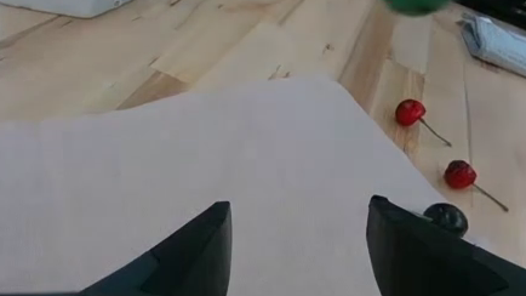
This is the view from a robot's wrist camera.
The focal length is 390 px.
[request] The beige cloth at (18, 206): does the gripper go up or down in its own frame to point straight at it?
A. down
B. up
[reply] A. down
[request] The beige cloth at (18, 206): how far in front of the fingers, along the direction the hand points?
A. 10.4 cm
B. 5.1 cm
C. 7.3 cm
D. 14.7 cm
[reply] C. 7.3 cm
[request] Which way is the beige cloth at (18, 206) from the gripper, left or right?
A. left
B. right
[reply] A. left
